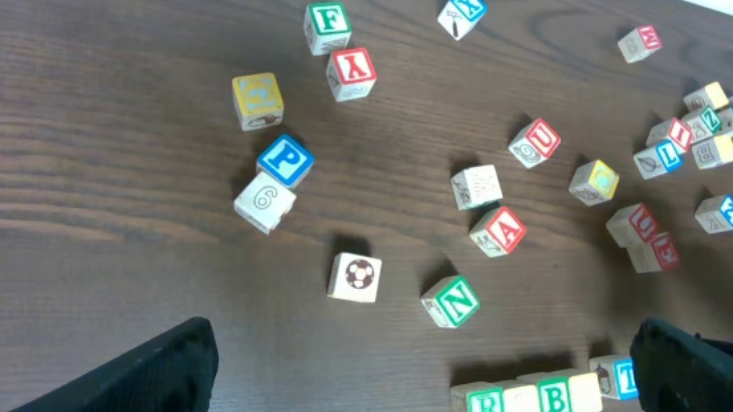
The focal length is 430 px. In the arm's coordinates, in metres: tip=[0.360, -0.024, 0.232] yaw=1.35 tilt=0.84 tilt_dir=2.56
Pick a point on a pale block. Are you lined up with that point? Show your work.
Pale block: pixel (593, 186)
Going straight down, the gripper lands at: (294, 334)
Gap right in the picture ≈ 0.256 m
Gap up in the picture ≈ 0.135 m
Picture right, in the arm's axes = (cos(yaw), sin(yaw)) = (cos(1.35), sin(1.35)) = (0.219, 0.976)
Picture up, in the arm's axes = (-sin(yaw), cos(yaw)) = (-0.976, 0.219)
Move = gap right × picture right + gap up × picture up = 0.256 × (0.219, 0.976) + 0.135 × (-0.976, 0.219) = (-0.076, 0.279) m
New position = tip + move = (0.360, -0.024) + (-0.076, 0.279) = (0.284, 0.255) m
Distance to move = √((-0.076)² + 0.279²) = 0.289 m
Lined up (within 0.02 m)? 0.289 ≥ 0.02, so no
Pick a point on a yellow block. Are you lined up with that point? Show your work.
Yellow block: pixel (256, 93)
Going straight down, the gripper lands at: (294, 334)
Gap right in the picture ≈ -0.047 m
Gap up in the picture ≈ 0.166 m
Picture right, in the arm's axes = (cos(yaw), sin(yaw)) = (cos(1.35), sin(1.35)) = (0.219, 0.976)
Picture up, in the arm's axes = (-sin(yaw), cos(yaw)) = (-0.976, 0.219)
Move = gap right × picture right + gap up × picture up = -0.047 × (0.219, 0.976) + 0.166 × (-0.976, 0.219) = (-0.172, -0.010) m
New position = tip + move = (0.360, -0.024) + (-0.172, -0.010) = (0.188, -0.034) m
Distance to move = √((-0.172)² + (-0.010)²) = 0.172 m
Lined up (within 0.02 m)? 0.172 ≥ 0.02, so no
